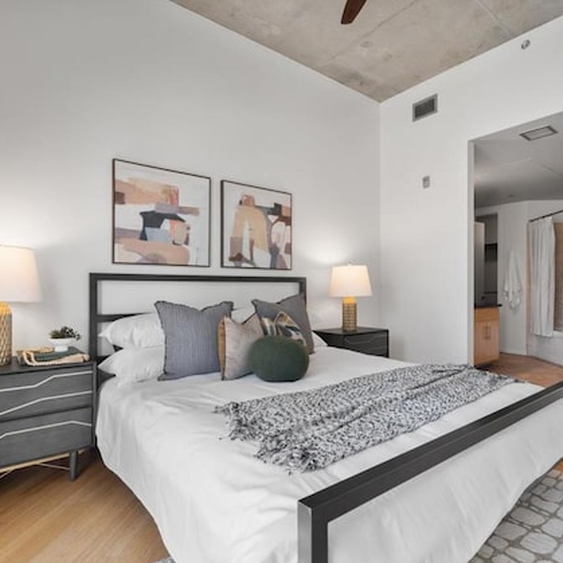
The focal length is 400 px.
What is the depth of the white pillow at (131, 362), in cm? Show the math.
Edges: (98, 367), (164, 361)
Physical size ≈ 37.8 cm
Apparent size = √((164 - 98)² + (367 - 361)²) = 66 px
Distance from the camera = focal length × physical size / apparent size = 400 × 37.8 / 66 = 229.1 cm
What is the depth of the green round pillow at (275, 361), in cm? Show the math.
Edges: (247, 358), (309, 358)
Physical size ≈ 33.5 cm
Apparent size = 309 - 247 = 62 px
Distance from the camera = focal length × physical size / apparent size = 400 × 33.5 / 62 = 216.1 cm
